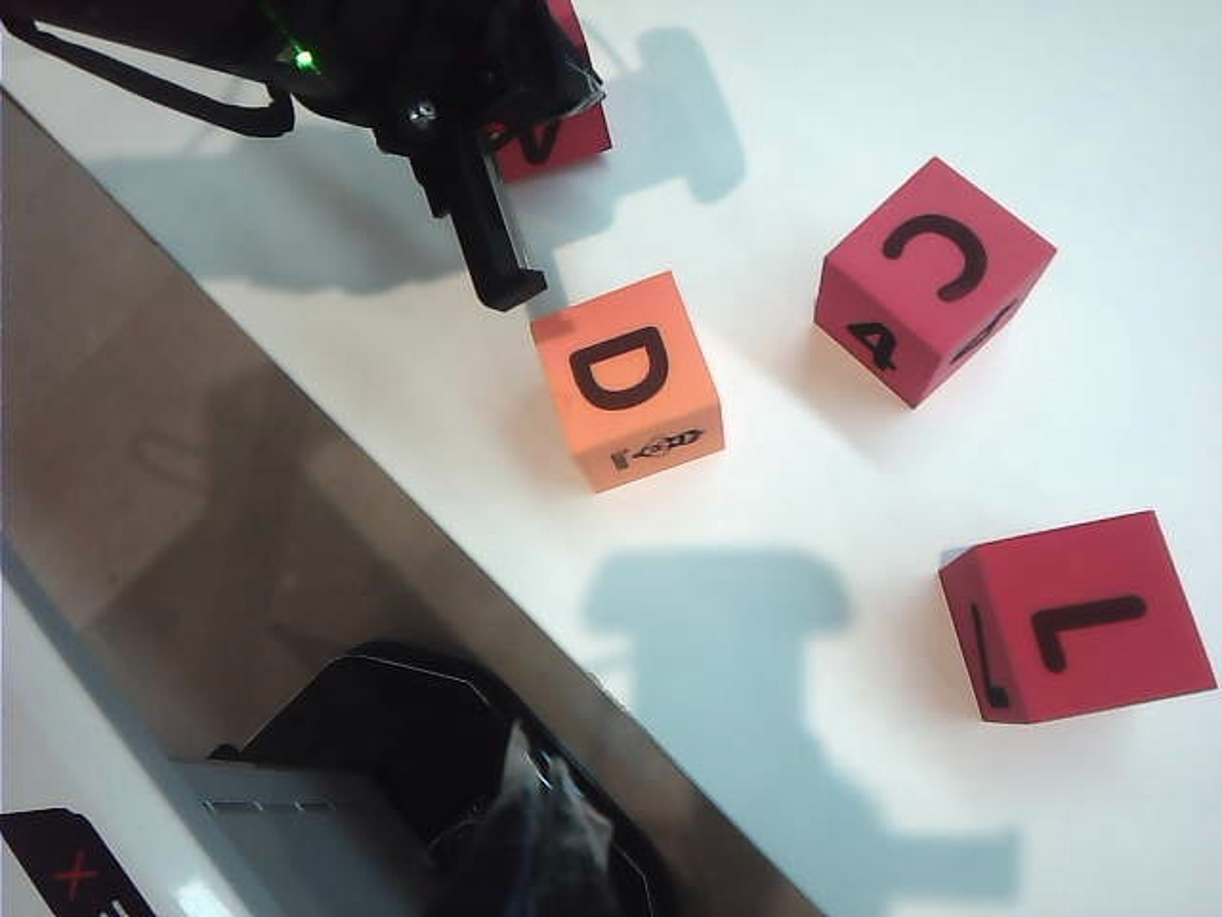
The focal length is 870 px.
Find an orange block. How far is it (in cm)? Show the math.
Position in the image: (631, 383)
Edge pixels: (599, 297), (660, 468)
Size in the image = √((660 − 599)² + (468 − 297)²) = 182 px
Real size ≈ 6.4 cm
Depth = focal length × real size ÷ size in the image = 870 × 6.4 ÷ 182 = 30.6 cm
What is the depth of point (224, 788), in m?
0.631
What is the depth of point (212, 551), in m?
1.184
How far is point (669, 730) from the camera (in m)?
0.296
